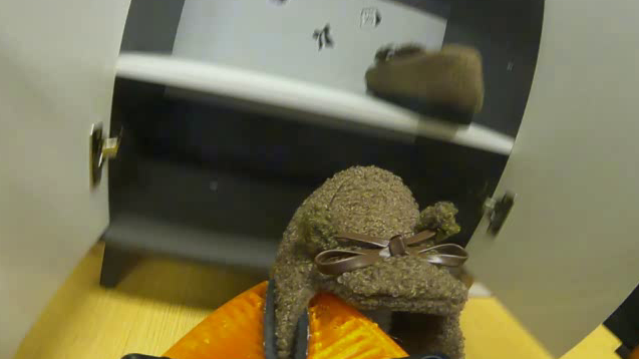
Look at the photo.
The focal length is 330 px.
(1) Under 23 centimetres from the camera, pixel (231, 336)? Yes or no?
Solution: Yes.
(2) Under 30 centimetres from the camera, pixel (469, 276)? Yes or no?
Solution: No.
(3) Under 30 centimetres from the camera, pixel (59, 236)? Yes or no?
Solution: Yes.
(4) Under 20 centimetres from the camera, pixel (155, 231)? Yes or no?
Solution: No.
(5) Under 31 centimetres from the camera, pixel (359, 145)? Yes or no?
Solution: No.
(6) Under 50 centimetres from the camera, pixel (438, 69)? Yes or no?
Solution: Yes.
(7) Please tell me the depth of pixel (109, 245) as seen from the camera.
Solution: 28.6 centimetres.
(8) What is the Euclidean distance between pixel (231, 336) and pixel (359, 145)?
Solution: 52.8 centimetres.
